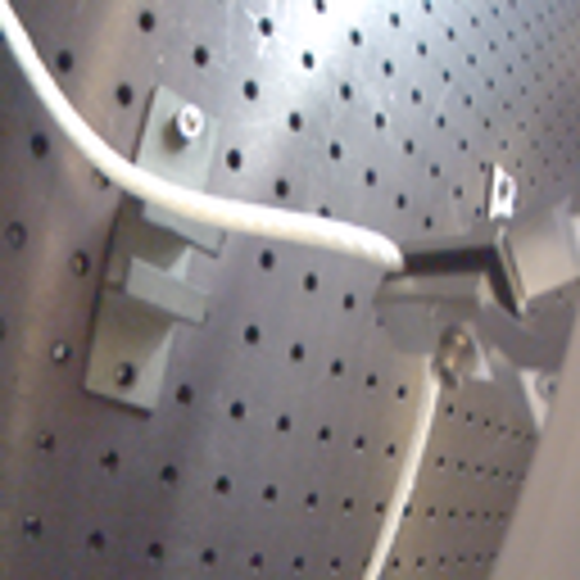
### What is the distance between the camera and point (364, 274)? No need to be exact.
Roughly 0.24 metres.

### What is the distance between the camera and the fixture at (142, 283)? No need to be exact.
Roughly 0.14 metres.

### What is the distance between the camera and point (111, 156)? No need to be exact.
Roughly 0.14 metres.

### What is the distance between the camera and point (74, 79)? No need to be exact.
Roughly 0.15 metres.

### What is the distance between the camera and point (446, 224)? No need to be exact.
Roughly 0.28 metres.

